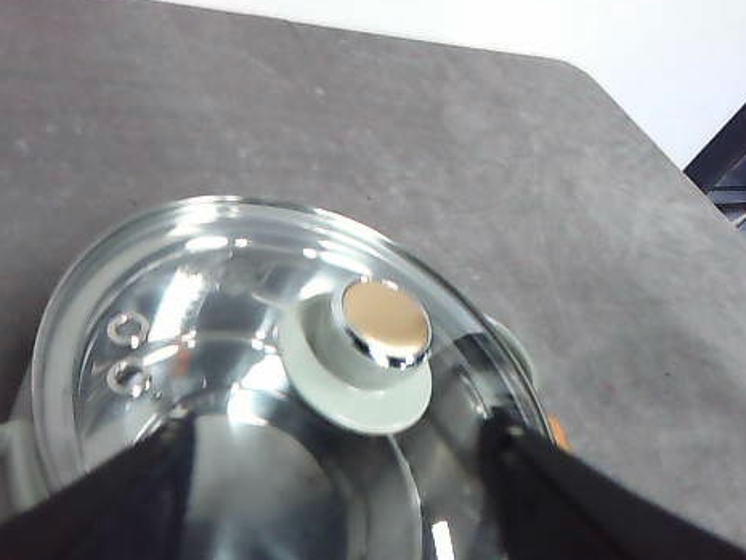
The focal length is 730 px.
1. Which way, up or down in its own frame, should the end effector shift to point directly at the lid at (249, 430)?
down
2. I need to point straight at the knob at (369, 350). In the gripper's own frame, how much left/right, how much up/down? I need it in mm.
11 right, 45 down
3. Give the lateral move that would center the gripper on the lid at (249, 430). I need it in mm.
50 left
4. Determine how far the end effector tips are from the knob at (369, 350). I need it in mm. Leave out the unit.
138
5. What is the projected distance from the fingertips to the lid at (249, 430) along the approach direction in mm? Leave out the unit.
228
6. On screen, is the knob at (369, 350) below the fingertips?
no
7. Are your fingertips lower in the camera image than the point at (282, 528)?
no
